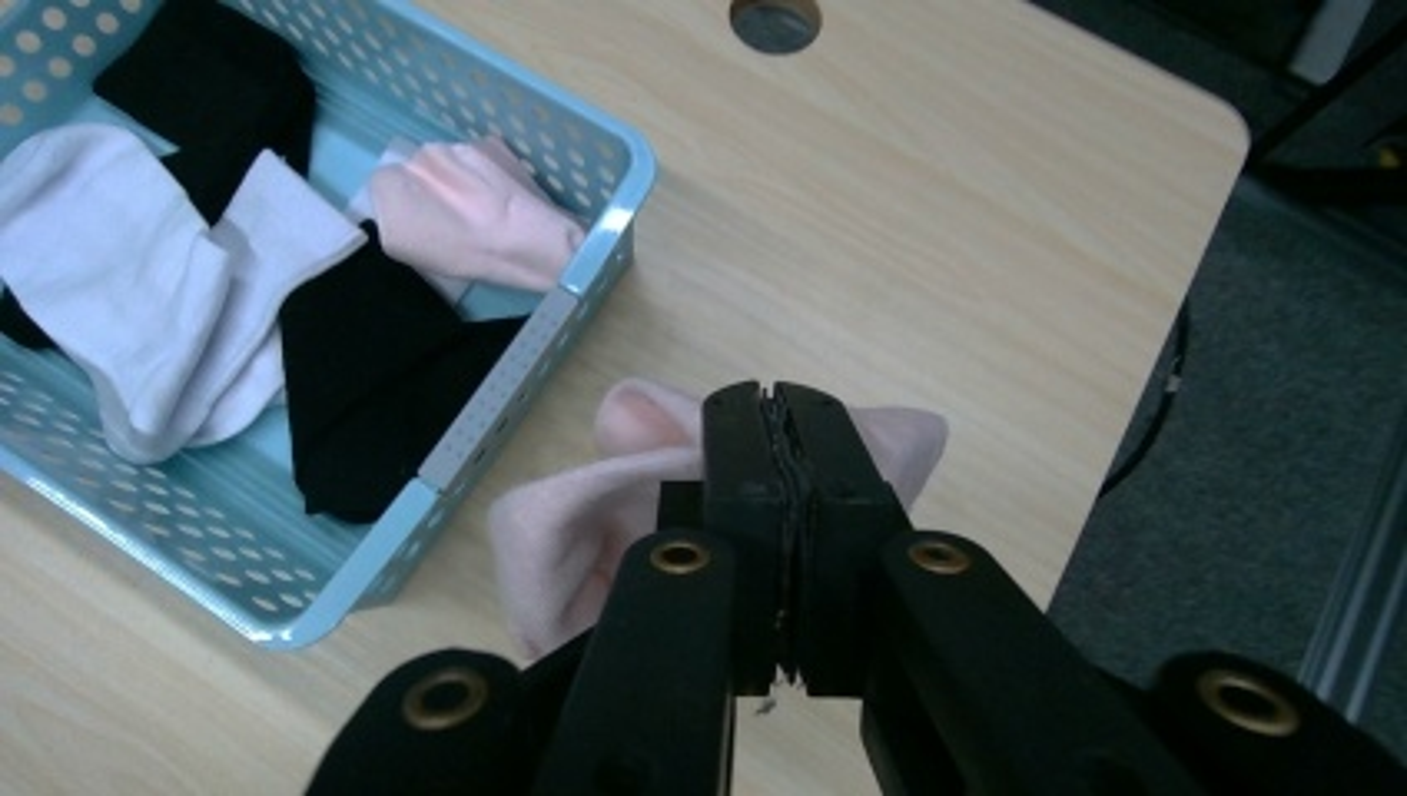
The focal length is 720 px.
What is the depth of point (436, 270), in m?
0.293
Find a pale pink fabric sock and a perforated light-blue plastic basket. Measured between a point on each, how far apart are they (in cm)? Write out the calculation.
Pale pink fabric sock: pixel (472, 223), depth ≈ 29.7 cm
Perforated light-blue plastic basket: pixel (280, 568), depth ≈ 26.7 cm
Gap across the image ≈ 14.9 cm
Depth gap = 29.7 - 26.7 = 3.0 cm
Straight-line distance = √(gap across the image² + depth gap²) = √(14.9² + 3.0²) = 15.2 cm
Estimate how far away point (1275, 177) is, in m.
1.103
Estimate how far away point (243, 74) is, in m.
0.349
